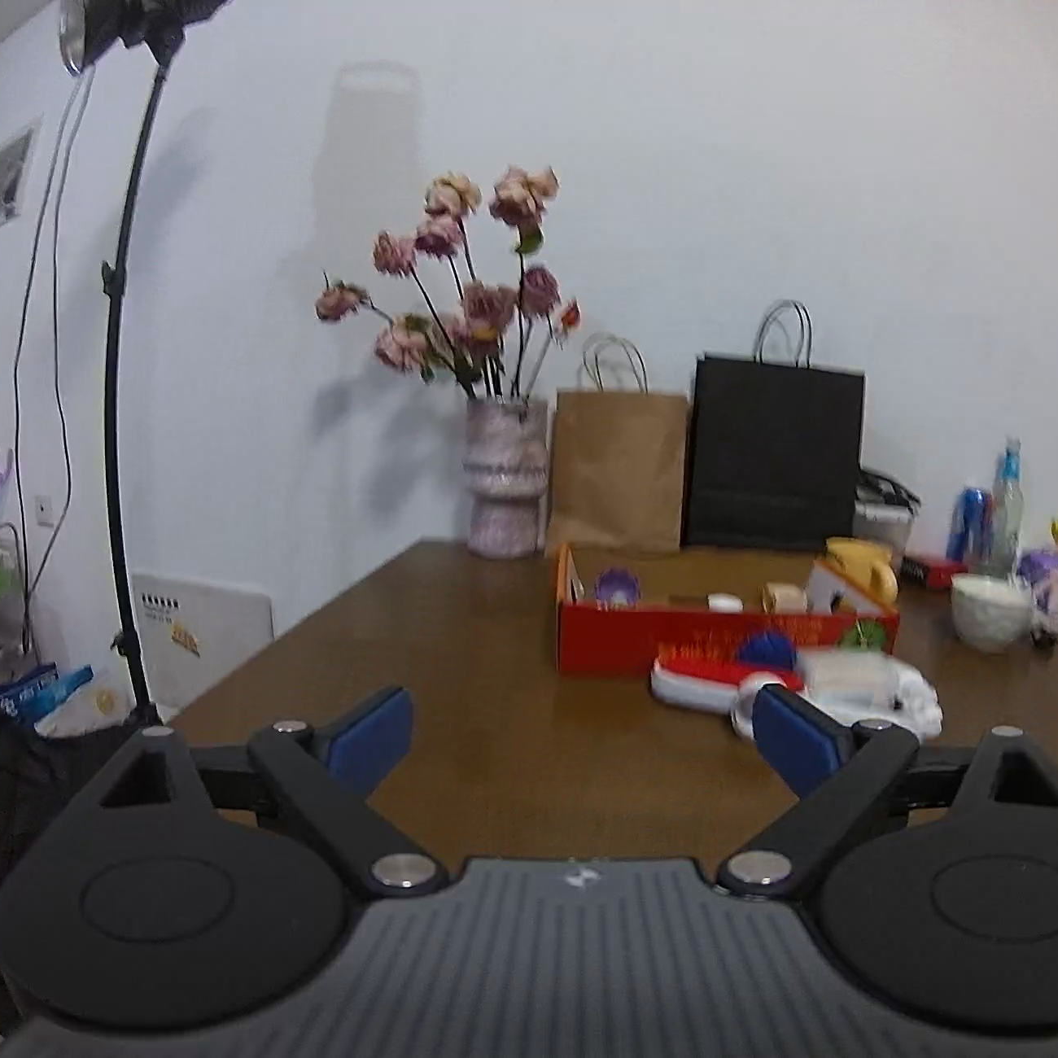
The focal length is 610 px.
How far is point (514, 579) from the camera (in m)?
0.807
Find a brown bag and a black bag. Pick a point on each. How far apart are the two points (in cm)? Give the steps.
Brown bag: pixel (617, 442), depth ~ 92.0 cm
Black bag: pixel (775, 431), depth ~ 84.7 cm
Offset across the image ~ 22.8 cm
Depth offset = 92.0 - 84.7 = 7.3 cm
Total distance = sqrt(offset across the image**2 + depth offset**2) = sqrt(22.8**2 + 7.3**2) = 23.9 cm
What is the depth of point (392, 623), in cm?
62.1
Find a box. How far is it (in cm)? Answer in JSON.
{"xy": [598, 640], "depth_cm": 52.5}
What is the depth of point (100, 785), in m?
0.065
